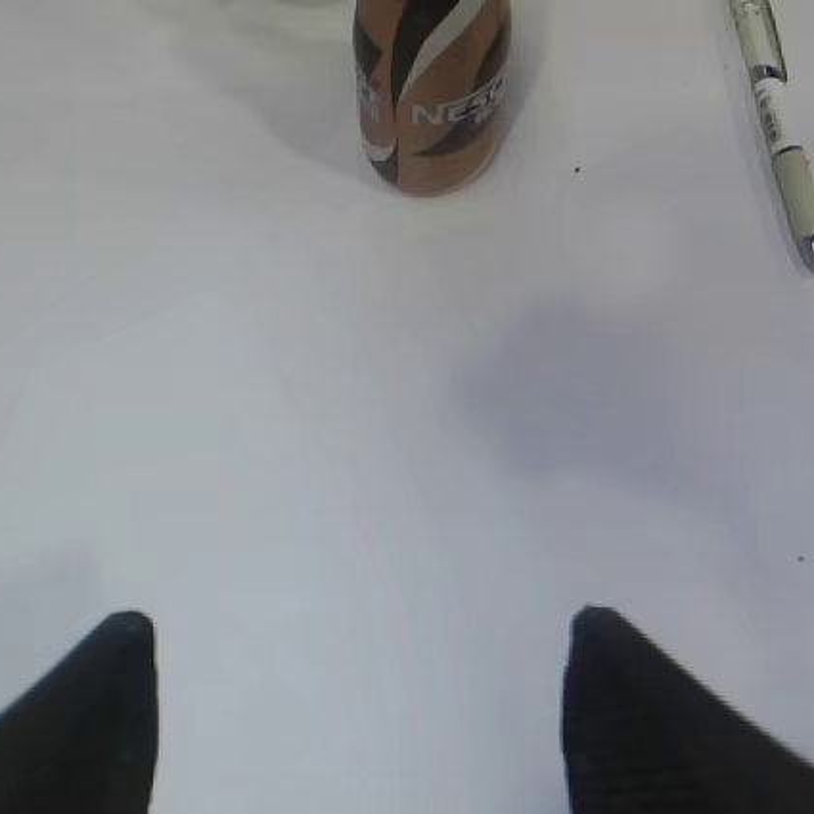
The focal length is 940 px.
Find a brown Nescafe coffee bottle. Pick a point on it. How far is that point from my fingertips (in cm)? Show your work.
Where the fingertips would meet: at (359, 677), depth ~ 12.0 cm
Brown Nescafe coffee bottle: at (431, 56), depth ~ 30.9 cm
Forward = object depth - fingertip depth = 30.9 - 12.0 = 18.9 cm
Right of the fingertips ~ 2.7 cm
Down from the fingertips ~ -15.3 cm
Distance = sqrt(forward**2 + right**2 + down**2) = sqrt(18.9**2 + 2.7**2 + (-15.3)**2) = 24.5 cm
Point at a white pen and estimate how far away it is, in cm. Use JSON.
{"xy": [793, 171], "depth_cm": 38.5}
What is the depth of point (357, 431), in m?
0.378
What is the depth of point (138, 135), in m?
0.418
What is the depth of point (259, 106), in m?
0.417
